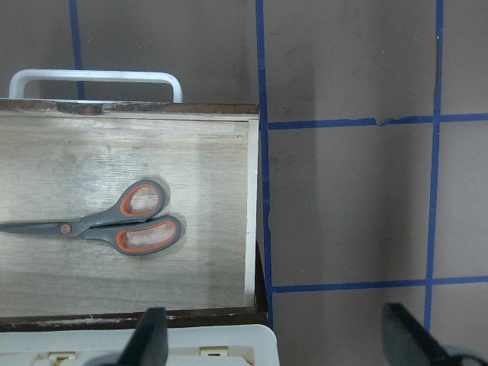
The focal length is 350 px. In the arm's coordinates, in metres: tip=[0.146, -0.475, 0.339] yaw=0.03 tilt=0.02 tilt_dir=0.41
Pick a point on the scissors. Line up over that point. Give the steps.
Scissors: pixel (127, 226)
Where the gripper would land: (256, 227)
Gap right in the image: about -0.134 m
Gap up in the image: about -0.003 m
Image right, in the arm's axes = (cos(yaw), sin(yaw)) = (cos(0.03), sin(0.03)) = (1.000, 0.030)
Image up, in the arm's axes = (-sin(yaw), cos(yaw)) = (-0.030, 1.000)
Move = gap right * image right + gap up * image up = -0.134 * (1.000, 0.030) + (-0.003) * (-0.030, 1.000) = (-0.134, -0.007) m
Goal = tip + move = (0.146, -0.475) + (-0.134, -0.007) = (0.012, -0.482) m
Length of the move = sqrt((-0.134)^2 + (-0.007)^2) = 0.134 m
Lined up before the move (within 0.02 m)? 0.134 >= 0.02, so no
